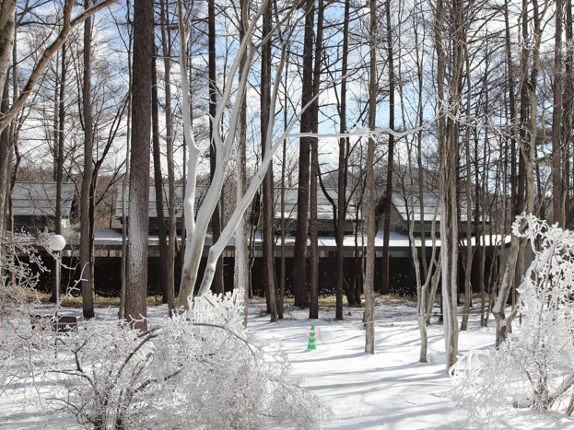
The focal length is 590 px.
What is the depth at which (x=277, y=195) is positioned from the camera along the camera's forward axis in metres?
22.0

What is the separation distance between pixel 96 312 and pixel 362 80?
26.6ft

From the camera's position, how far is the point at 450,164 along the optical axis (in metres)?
7.93

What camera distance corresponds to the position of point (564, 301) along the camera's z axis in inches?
207

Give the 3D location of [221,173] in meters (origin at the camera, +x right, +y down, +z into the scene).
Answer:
(-0.67, -0.43, 6.07)

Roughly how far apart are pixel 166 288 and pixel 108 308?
1.80 metres

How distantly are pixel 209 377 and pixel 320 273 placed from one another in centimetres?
1807

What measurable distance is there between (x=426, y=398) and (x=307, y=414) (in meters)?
1.82

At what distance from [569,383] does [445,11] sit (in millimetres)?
5012

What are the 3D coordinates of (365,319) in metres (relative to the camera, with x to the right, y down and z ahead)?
(1.35, 1.81, 10.03)

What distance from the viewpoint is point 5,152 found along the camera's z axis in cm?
877

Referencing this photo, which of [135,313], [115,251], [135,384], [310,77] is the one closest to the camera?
[135,384]

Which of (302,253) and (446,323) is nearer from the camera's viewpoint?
(446,323)

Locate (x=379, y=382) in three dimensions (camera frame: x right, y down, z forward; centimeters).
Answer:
(114, 206, 715)

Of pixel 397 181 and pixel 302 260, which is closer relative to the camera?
pixel 302 260

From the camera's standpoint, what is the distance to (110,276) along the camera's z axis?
804 inches

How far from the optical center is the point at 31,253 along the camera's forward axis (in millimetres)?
4553

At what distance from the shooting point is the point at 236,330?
5.03 m

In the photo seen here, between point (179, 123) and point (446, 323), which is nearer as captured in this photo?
point (446, 323)

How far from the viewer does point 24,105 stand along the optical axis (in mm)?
4474

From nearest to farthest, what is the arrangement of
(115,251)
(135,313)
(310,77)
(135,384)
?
1. (135,384)
2. (135,313)
3. (310,77)
4. (115,251)

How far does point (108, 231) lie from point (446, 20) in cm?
1812

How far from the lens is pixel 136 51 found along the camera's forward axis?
7896 millimetres
